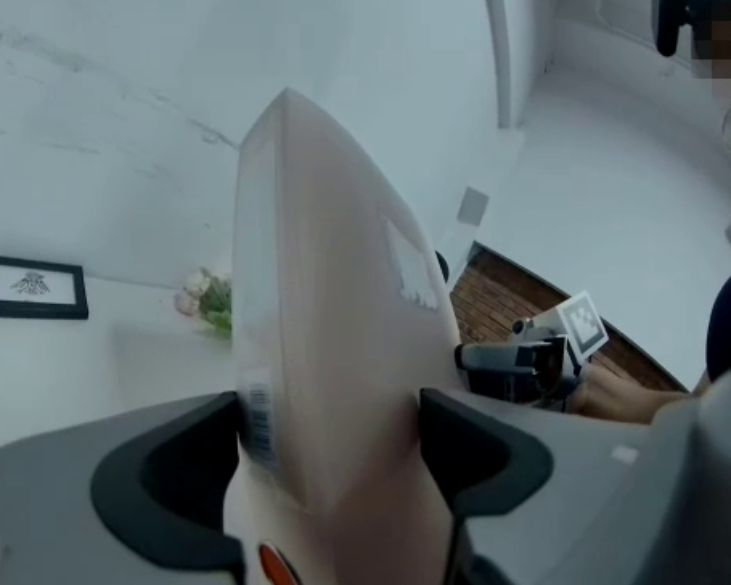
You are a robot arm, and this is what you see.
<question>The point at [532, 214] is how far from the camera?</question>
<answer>Estimated at 1.350 m.</answer>
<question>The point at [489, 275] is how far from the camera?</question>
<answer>Estimated at 1.584 m.</answer>
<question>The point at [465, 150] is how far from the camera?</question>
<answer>Estimated at 1.042 m.</answer>
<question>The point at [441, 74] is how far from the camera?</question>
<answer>Estimated at 0.601 m.</answer>
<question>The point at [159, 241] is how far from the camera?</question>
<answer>Estimated at 0.322 m.</answer>
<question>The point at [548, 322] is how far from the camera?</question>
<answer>Estimated at 0.252 m.</answer>
